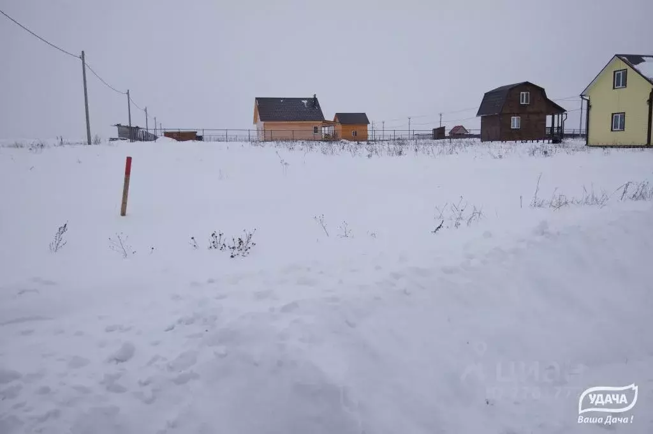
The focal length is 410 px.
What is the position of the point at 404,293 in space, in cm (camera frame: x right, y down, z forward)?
(84, 82, 443)

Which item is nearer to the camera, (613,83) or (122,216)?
(122,216)

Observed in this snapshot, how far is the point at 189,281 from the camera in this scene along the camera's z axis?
14.5 ft

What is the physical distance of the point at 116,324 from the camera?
366 centimetres

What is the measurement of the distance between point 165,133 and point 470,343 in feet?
140

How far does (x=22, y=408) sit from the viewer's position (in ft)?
9.29

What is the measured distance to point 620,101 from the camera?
25.4 m

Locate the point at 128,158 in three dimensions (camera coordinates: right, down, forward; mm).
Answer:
(-3321, -979, 6922)

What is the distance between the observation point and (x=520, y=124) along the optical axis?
3525 cm

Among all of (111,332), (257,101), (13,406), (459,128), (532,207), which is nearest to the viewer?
(13,406)

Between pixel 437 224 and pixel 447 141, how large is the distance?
32.1 m

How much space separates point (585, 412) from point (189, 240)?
5.01 metres

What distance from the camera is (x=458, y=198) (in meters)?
8.77

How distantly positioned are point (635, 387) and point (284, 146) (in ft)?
60.4

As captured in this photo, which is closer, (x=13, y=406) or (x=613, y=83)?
(x=13, y=406)

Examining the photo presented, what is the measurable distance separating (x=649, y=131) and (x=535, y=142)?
24.8 ft

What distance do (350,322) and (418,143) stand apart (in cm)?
2670

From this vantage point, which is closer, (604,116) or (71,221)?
(71,221)

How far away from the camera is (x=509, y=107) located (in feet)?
114

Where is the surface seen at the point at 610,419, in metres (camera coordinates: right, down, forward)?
(2.55, 1.82, 3.71)

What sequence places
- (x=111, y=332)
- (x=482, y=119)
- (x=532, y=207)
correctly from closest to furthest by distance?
1. (x=111, y=332)
2. (x=532, y=207)
3. (x=482, y=119)

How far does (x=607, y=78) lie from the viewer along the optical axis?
26172mm

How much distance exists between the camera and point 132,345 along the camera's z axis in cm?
338
